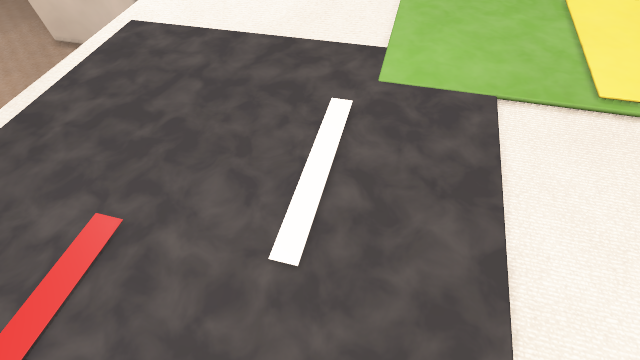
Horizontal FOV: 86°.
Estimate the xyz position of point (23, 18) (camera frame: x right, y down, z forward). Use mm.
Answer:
(-1943, -1058, 2265)

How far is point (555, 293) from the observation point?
310 millimetres

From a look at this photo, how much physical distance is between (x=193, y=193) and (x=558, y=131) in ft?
1.482

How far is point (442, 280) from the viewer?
0.315 meters

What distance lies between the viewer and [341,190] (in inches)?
15.11

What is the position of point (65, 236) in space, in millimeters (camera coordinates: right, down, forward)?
(-266, 59, 361)

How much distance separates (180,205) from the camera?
38.0 cm

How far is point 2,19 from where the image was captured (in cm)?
226.8

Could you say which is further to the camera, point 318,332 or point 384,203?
point 384,203

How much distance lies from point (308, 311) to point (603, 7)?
0.713 m

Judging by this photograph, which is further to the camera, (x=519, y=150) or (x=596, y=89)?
(x=596, y=89)

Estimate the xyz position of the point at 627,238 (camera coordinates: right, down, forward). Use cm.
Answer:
(30.3, 5.8, 34.1)

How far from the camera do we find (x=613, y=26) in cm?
55.9

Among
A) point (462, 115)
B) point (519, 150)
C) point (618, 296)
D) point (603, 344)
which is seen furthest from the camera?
point (462, 115)

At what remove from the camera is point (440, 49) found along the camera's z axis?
54.6 cm

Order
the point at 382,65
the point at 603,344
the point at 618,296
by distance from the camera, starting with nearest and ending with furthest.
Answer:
the point at 603,344 → the point at 618,296 → the point at 382,65

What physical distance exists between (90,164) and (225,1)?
1.471ft

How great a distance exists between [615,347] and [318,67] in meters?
0.467

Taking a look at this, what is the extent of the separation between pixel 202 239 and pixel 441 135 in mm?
305

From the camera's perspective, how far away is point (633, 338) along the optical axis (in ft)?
0.934

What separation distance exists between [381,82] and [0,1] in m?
3.245

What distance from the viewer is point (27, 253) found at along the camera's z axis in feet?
1.149
